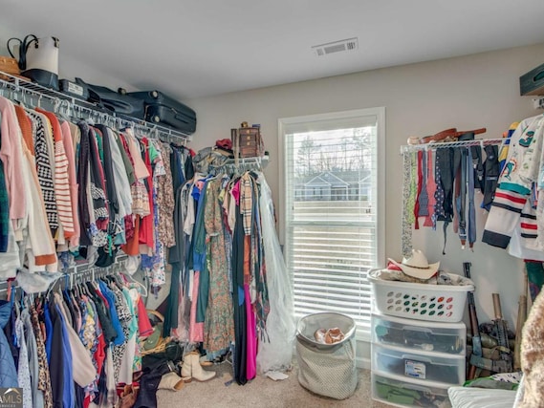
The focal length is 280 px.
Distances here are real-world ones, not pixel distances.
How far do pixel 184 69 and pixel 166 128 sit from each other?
1.87 feet

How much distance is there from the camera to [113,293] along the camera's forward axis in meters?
1.87

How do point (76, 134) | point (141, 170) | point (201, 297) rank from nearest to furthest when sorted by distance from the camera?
point (76, 134) → point (141, 170) → point (201, 297)

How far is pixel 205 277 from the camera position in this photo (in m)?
2.23

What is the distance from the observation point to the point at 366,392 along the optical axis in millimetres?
2011

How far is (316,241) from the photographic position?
2.47 meters

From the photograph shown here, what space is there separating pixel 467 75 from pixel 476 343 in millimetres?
1855

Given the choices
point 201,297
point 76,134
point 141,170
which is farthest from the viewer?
point 201,297

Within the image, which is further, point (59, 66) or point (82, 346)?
point (59, 66)

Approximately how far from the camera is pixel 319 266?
97.0 inches

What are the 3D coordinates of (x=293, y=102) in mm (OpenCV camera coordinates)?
(196, -919, 2509)

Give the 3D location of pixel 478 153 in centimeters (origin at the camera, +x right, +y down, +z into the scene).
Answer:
(130, -32, 177)

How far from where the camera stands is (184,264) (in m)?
2.28

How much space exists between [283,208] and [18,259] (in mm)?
1820

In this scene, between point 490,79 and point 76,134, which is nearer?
point 76,134

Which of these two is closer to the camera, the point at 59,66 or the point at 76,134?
the point at 76,134

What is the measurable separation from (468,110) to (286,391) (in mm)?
2449

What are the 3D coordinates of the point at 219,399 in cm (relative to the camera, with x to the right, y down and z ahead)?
(-37, 139, 195)

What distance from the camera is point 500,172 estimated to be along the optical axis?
5.27 ft

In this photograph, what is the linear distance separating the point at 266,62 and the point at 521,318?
8.11 ft

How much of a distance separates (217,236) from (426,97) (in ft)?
6.40

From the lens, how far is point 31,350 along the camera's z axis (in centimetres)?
139

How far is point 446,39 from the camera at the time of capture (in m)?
1.81
